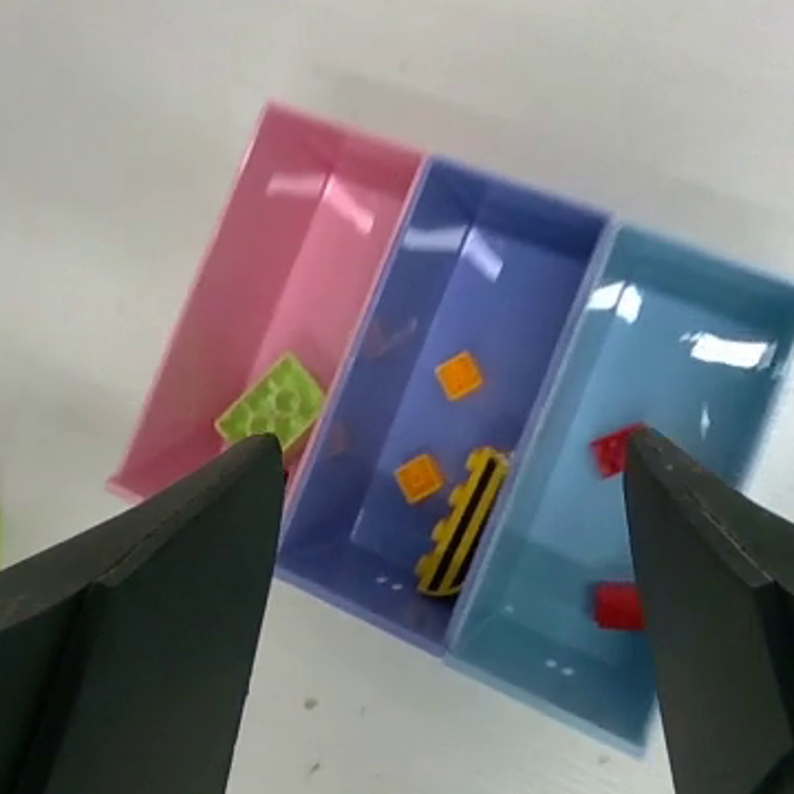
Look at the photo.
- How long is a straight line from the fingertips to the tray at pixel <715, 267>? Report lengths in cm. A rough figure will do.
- 19 cm
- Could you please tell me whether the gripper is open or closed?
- It is open.
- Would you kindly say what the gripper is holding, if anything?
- It isn't holding anything.
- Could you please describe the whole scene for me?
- Three open compartments, pink, blue-purple and light blue, sit side by side on a whitish surface. The pink one has a green toy brick, the middle one has two small orange pieces and a yellow-and-black striped piece, and the light blue one has red pieces. Two dark gripper fingers reach in from the lower left and lower right.
